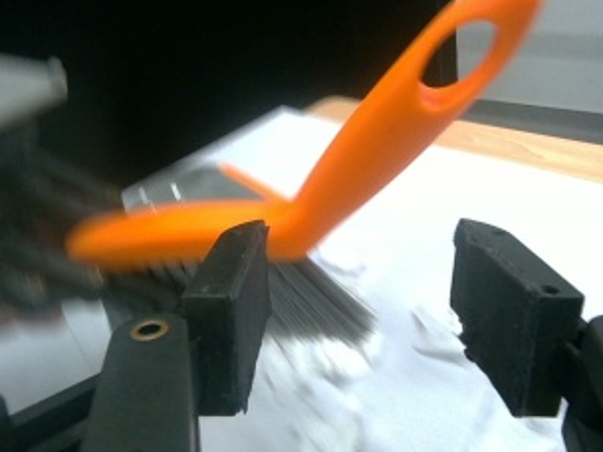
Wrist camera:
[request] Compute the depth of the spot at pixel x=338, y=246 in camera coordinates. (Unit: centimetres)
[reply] Approximately 37.3 centimetres
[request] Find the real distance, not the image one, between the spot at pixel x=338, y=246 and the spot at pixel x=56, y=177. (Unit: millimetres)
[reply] Approximately 222 millimetres
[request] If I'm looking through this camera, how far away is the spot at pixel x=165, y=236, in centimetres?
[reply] Approximately 17.6 centimetres
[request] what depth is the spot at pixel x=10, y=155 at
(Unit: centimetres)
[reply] Approximately 20.2 centimetres
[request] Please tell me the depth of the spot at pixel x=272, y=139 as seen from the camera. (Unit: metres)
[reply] Approximately 0.593 metres
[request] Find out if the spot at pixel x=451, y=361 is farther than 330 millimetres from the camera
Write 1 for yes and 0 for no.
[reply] 0
